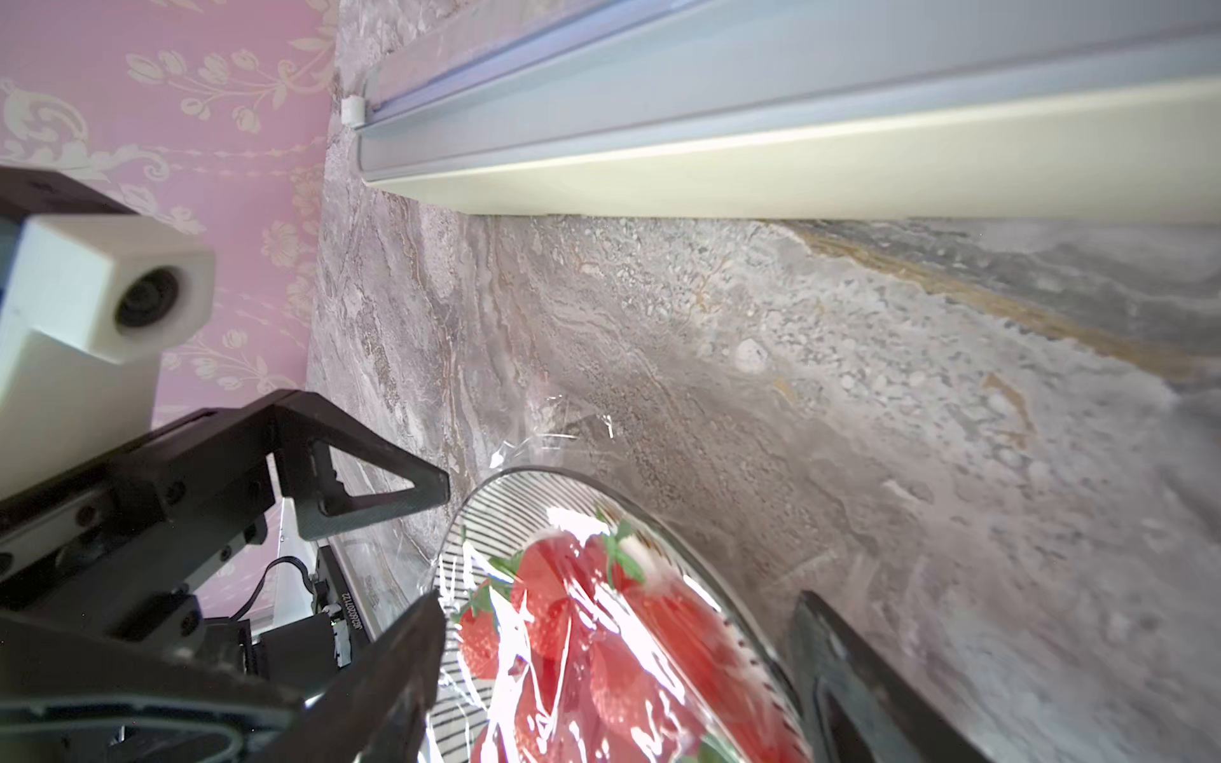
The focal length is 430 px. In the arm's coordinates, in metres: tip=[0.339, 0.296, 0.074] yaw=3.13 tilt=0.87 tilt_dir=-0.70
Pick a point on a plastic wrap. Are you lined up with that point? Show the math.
Plastic wrap: at (608, 658)
Spot straight below the gripper: (742, 546)
Offset right in the image ≈ -0.025 m
Offset up in the image ≈ -0.028 m
Image right, in the arm's axes = (cos(yaw), sin(yaw)) = (cos(3.13), sin(3.13)) = (-1.000, 0.012)
Image up, in the arm's axes = (-sin(yaw), cos(yaw)) = (-0.012, -1.000)
Move = offset right × image right + offset up × image up = -0.025 × (-1.000, 0.012) + (-0.028) × (-0.012, -1.000) = (0.025, 0.028) m
New position = tip + move = (0.339, 0.296) + (0.025, 0.028) = (0.364, 0.324) m
Distance to move = √(0.025² + 0.028²) = 0.038 m
Lined up (within 0.02 m)? 0.038 ≥ 0.02, so no
